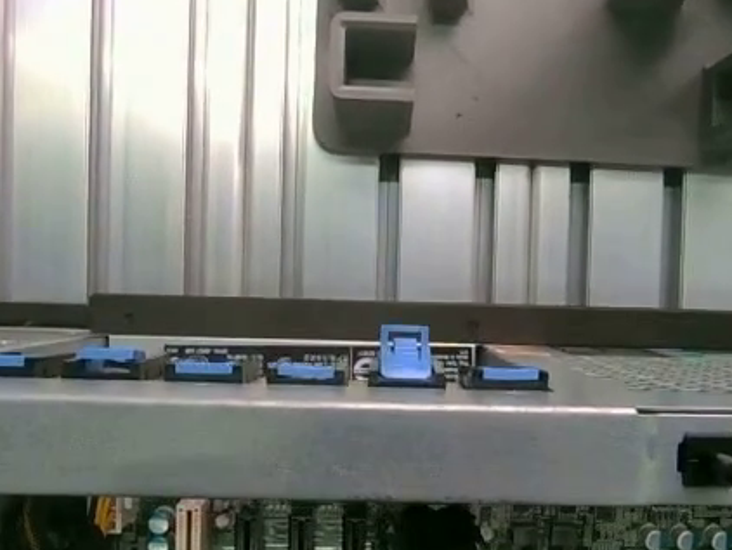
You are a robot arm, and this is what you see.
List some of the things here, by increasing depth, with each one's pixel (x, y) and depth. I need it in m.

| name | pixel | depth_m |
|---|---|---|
| blue plastic latch | [188, 366] | 0.135 |
| black plastic connector | [91, 363] | 0.135 |
| blue plastic latch | [283, 370] | 0.136 |
| black plastic connector | [481, 373] | 0.136 |
| black plastic connector | [280, 373] | 0.136 |
| blue plastic latch | [91, 353] | 0.136 |
| blue plastic latch | [488, 373] | 0.136 |
| black plastic connector | [245, 372] | 0.136 |
| blue plastic latch | [405, 351] | 0.148 |

